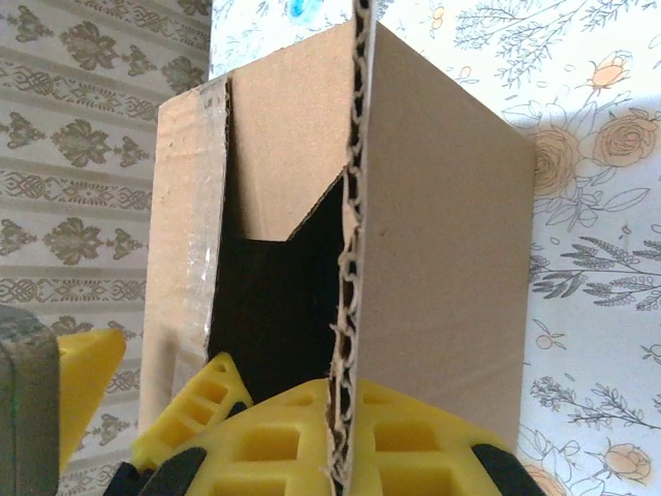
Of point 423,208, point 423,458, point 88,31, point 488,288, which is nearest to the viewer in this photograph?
point 423,458

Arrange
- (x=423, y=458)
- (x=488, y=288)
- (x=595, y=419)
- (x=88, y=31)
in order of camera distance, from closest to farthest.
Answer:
(x=423, y=458) < (x=488, y=288) < (x=595, y=419) < (x=88, y=31)

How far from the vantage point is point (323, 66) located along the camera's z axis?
0.125 metres

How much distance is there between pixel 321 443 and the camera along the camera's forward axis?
0.065m

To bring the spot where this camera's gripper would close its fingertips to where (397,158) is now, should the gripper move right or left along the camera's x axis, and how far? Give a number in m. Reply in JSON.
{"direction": "right", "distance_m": 0.018}

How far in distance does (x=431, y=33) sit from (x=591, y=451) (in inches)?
11.49

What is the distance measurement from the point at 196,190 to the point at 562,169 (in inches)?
7.79

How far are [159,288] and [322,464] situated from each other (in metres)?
0.158

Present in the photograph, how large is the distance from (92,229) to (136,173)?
0.109 m

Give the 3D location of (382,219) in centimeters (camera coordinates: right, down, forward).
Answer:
(1.5, -0.8, 12.0)

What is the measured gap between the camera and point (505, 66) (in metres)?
0.257

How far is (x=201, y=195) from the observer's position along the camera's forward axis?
170 mm

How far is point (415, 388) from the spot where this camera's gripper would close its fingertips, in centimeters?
5.3

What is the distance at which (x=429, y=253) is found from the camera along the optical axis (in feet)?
0.467

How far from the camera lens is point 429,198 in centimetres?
14.1

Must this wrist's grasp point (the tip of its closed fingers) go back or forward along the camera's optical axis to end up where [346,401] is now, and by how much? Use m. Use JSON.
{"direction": "back", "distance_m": 0.031}

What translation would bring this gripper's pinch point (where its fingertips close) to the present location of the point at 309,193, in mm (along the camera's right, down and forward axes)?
(-9, -54, 42)

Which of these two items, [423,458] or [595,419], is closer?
[423,458]

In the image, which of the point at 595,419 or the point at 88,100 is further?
the point at 88,100

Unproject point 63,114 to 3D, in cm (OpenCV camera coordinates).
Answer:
(-38.1, -18.8, 56.2)

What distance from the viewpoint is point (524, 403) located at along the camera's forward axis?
23.6cm

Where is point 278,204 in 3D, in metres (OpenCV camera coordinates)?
(-0.020, -0.016, 0.146)

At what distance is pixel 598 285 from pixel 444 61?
0.186m

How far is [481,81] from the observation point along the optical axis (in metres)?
0.270

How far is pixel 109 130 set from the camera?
1.971ft

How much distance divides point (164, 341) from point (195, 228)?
0.057 metres

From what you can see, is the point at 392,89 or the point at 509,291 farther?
the point at 509,291
